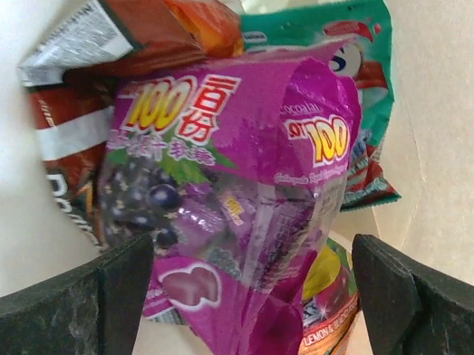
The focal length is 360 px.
<question>Suppose the purple packet at (239,185) and the teal packet at (362,59) were shifted, keeping their distances from the camera, so it looked straight through both. Which would be at the back, the teal packet at (362,59) or the purple packet at (239,185)?</question>
<answer>the teal packet</answer>
<question>Moving straight at a fixed speed, which of the teal packet at (362,59) or the orange-red packet at (149,23) would take the camera more seconds to touch?</question>
<answer>the teal packet</answer>
<question>Which side should I shove the teal packet at (362,59) from, right or left, so it slides out of the frame across the more distant side edge?</question>
<answer>right</answer>
<question>Which way in the image would the purple packet at (239,185) need to slide to cover the teal packet at (362,59), left or right?</question>
<answer>right</answer>
<question>Relative to the gripper, which way, left or right in the camera view, is the orange-red packet at (149,23)'s sideways misalignment?</question>
<answer>left</answer>
